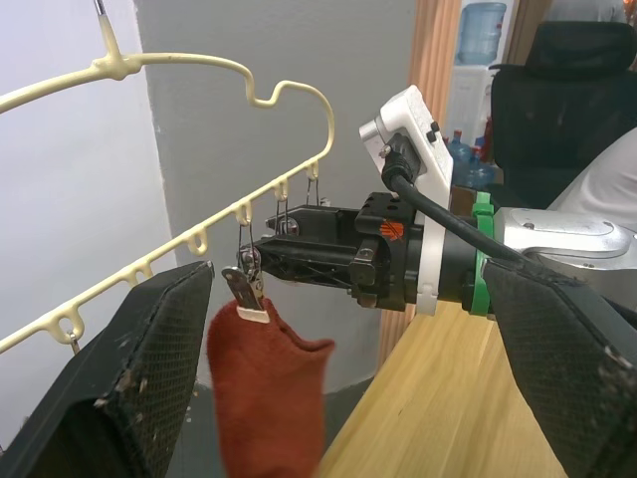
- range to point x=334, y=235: 231 millimeters
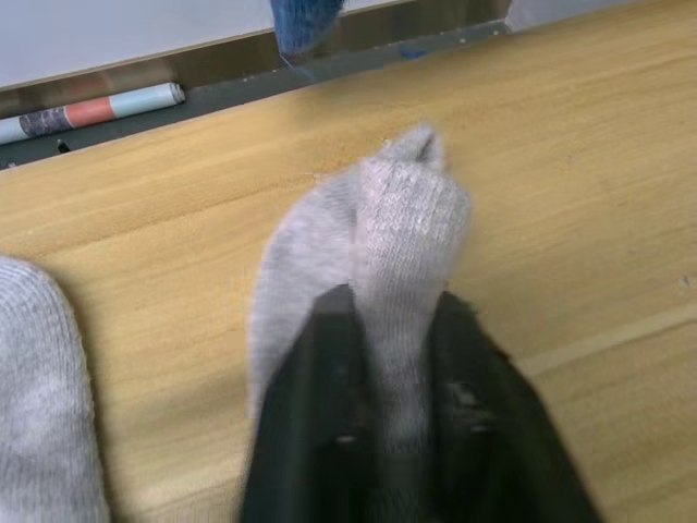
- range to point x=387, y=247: 85 millimeters
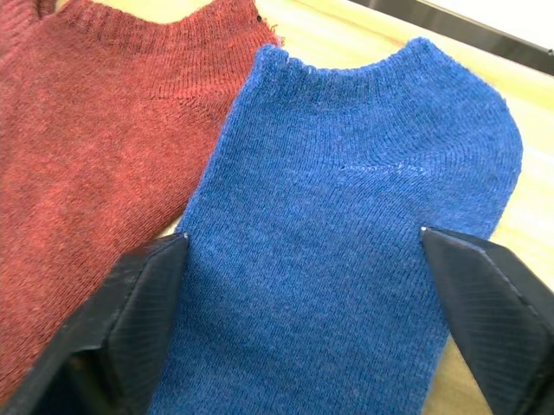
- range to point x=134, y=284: 67 millimeters
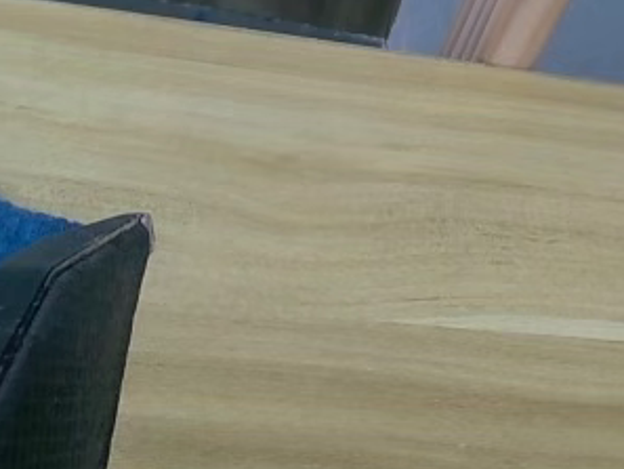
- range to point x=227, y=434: 181 millimeters
